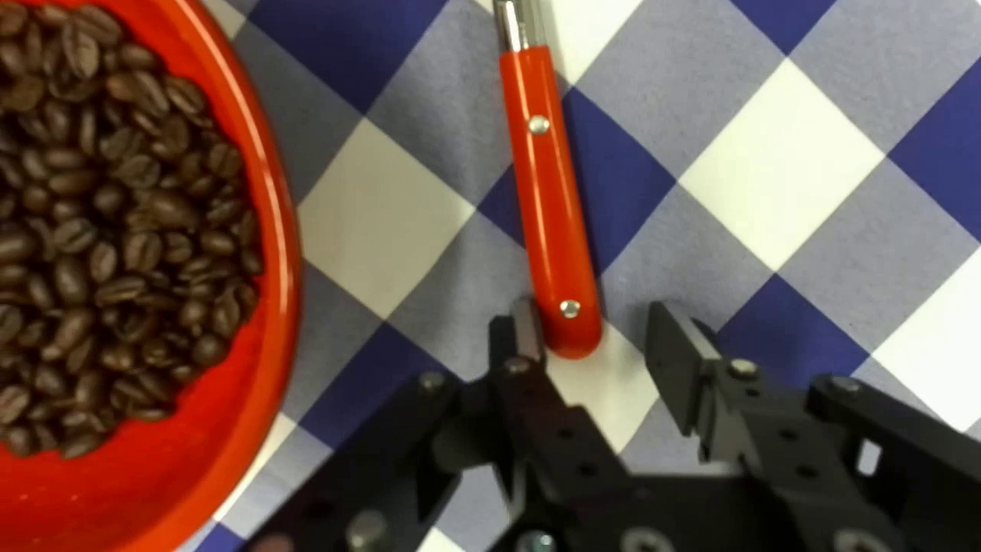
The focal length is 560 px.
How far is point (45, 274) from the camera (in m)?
0.146
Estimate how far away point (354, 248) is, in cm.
16.5
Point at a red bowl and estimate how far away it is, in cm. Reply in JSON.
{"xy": [127, 499], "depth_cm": 14.5}
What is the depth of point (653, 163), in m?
0.161
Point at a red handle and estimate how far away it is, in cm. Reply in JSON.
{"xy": [563, 282], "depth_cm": 15.5}
